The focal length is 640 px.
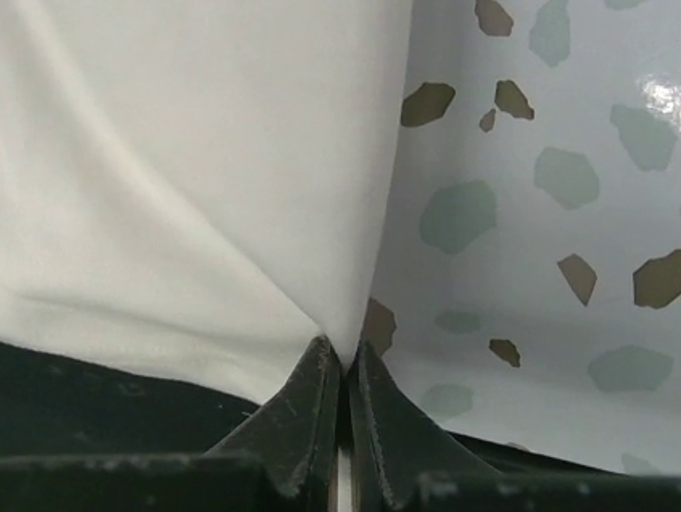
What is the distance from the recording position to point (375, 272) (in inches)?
6.49

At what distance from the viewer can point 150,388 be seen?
207mm

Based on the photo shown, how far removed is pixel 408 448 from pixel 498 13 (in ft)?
0.297

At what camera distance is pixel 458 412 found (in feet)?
0.584

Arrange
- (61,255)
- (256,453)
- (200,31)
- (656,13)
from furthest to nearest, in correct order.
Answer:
1. (61,255)
2. (200,31)
3. (656,13)
4. (256,453)

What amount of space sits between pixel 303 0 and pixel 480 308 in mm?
84

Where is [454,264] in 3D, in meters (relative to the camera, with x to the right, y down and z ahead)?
(0.028, 0.002, 0.157)

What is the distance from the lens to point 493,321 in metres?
0.161

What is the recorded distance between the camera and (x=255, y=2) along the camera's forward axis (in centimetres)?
13.6

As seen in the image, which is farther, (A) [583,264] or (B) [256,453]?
(A) [583,264]

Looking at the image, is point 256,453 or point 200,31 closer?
point 256,453

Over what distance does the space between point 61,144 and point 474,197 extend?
102 millimetres

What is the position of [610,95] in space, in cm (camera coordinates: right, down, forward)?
(5.5, -3.3, 12.9)

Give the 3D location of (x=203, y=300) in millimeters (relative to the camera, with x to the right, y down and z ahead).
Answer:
(-34, 11, 159)

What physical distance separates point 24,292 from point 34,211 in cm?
2.3

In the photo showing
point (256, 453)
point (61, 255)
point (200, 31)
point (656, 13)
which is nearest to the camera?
point (256, 453)

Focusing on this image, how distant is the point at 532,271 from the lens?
0.151 metres

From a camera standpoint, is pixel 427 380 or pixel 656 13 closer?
pixel 656 13

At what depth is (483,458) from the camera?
0.596 ft

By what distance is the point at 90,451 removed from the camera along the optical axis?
0.229m

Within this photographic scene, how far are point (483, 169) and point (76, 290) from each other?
0.108m

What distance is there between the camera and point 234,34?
141mm
